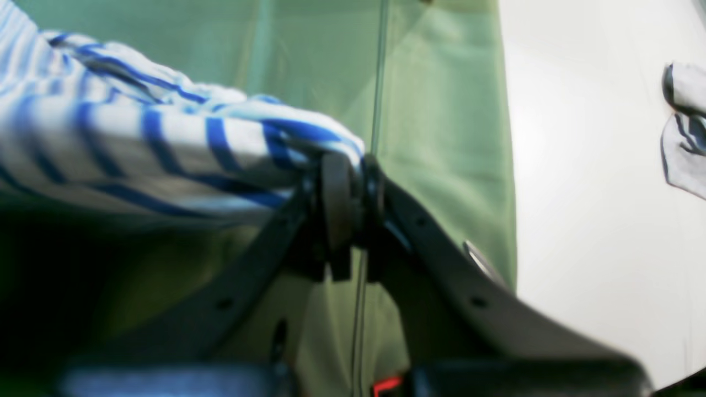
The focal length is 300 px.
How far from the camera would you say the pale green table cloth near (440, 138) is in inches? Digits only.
13.2
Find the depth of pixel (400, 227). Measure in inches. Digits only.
3.3
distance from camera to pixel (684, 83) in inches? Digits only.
20.2
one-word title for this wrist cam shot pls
Laundry
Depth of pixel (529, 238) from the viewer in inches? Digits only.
13.5
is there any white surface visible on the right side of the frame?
yes, there is
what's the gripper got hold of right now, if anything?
It's holding a blue and white striped cloth.
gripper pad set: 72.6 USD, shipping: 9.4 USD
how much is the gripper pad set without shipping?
72.6 USD
